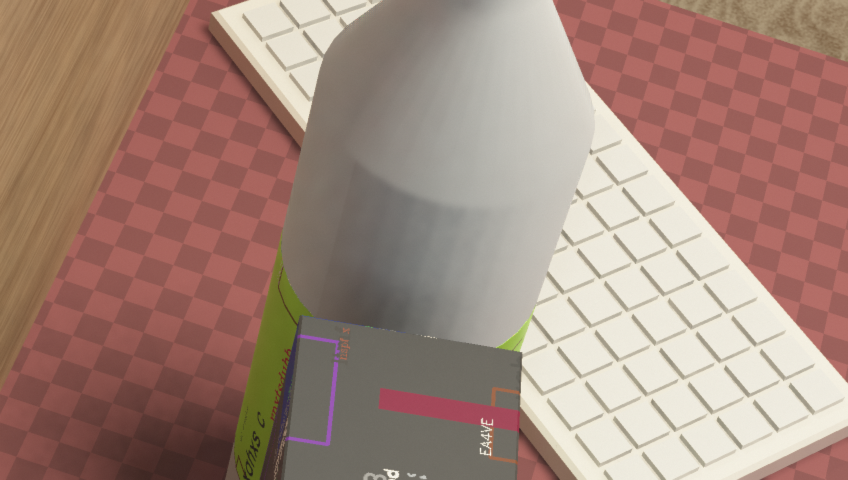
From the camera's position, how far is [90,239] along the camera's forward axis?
3.530ft

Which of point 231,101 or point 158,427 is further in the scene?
point 231,101

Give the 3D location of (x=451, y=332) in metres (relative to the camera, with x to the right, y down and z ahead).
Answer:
(0.009, 0.029, 0.856)

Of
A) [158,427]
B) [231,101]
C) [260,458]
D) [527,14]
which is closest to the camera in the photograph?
[527,14]

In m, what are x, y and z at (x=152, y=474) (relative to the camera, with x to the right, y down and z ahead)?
(-0.102, 0.088, 1.008)

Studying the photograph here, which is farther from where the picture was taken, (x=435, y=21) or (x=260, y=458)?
(x=260, y=458)

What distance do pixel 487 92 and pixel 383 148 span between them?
0.037 meters

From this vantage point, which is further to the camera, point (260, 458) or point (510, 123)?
point (260, 458)

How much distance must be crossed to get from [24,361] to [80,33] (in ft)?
0.498

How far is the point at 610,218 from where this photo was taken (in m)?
1.114

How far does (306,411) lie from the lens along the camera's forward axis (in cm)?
79.4

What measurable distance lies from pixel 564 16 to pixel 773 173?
4.77 inches

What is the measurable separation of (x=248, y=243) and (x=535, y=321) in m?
0.121

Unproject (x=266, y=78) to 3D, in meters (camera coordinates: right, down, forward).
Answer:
(-0.066, -0.068, 1.134)

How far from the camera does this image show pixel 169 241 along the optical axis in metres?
1.083

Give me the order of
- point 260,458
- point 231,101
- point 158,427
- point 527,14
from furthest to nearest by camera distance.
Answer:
point 231,101
point 158,427
point 260,458
point 527,14

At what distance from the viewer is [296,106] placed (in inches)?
44.31

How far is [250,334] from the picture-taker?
1060mm

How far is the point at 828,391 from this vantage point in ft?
3.527

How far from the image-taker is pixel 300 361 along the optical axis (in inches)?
31.72

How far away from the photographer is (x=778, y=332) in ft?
3.577

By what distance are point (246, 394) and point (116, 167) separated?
18.7 centimetres

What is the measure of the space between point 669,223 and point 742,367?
0.251 ft
